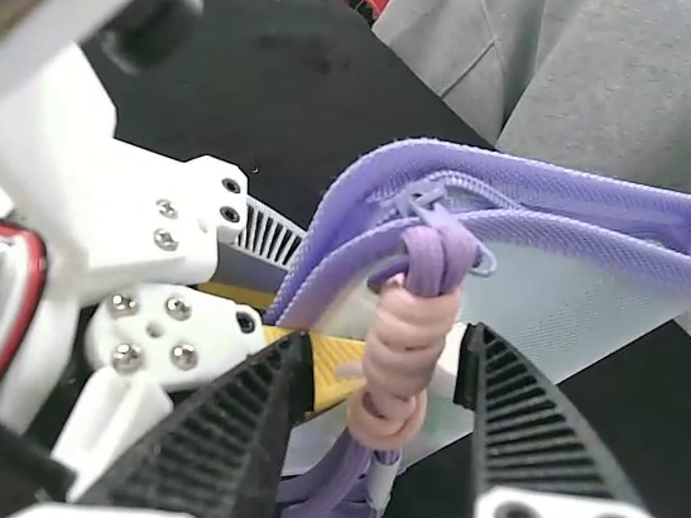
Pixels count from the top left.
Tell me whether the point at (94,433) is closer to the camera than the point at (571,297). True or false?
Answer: true
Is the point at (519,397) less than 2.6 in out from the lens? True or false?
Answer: false
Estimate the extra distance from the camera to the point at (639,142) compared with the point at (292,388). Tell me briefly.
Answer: It's 15.4 in deeper.
